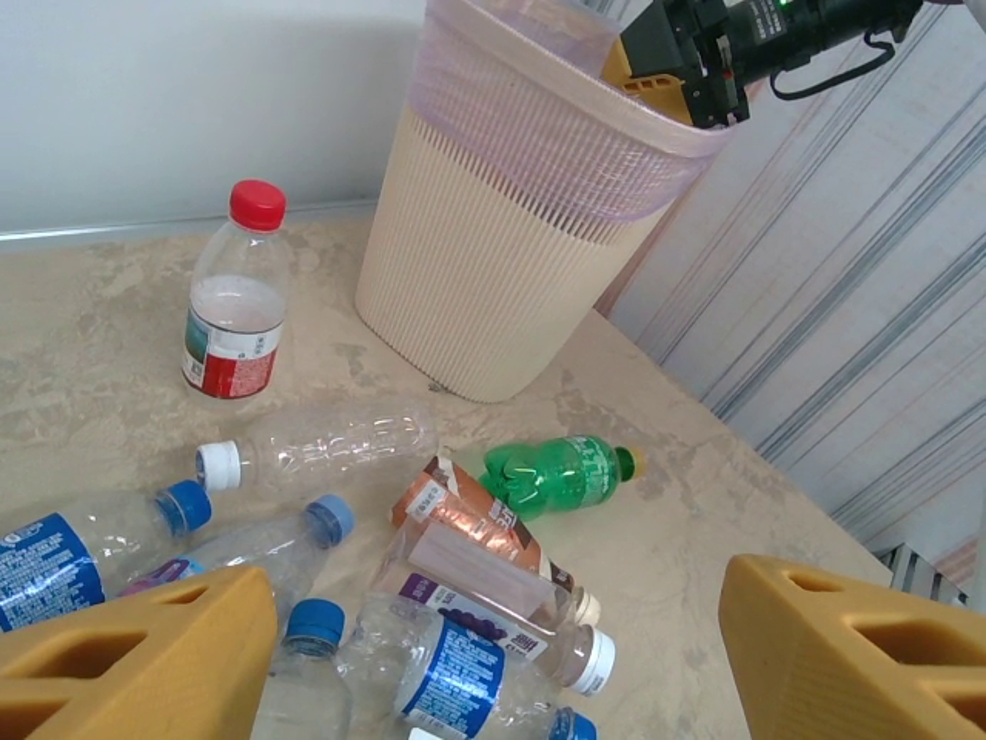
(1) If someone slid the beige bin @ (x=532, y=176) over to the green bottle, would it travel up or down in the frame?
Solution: down
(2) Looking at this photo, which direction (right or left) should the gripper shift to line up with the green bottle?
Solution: right
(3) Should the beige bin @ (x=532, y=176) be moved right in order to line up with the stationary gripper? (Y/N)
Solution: N
